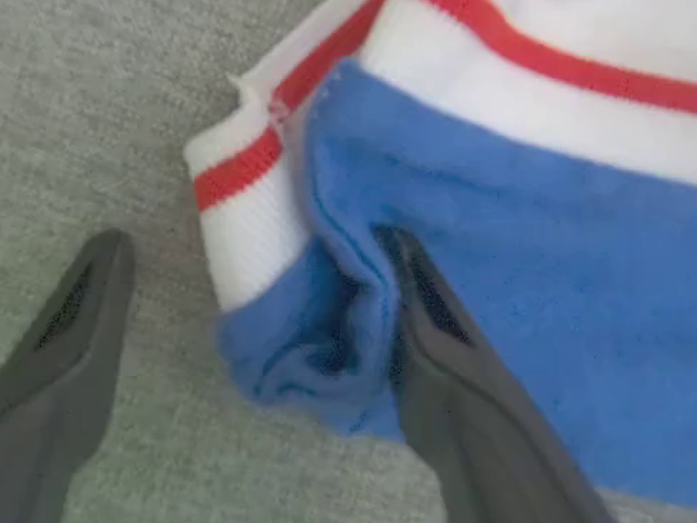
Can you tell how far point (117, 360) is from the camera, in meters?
Close to 0.088m.
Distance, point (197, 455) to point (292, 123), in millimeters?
It's about 51mm.
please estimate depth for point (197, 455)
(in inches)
Approximately 4.1in.
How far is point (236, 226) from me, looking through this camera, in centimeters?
Maybe 9.1cm.
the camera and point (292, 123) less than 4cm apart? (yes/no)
No
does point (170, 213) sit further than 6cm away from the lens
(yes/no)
Yes
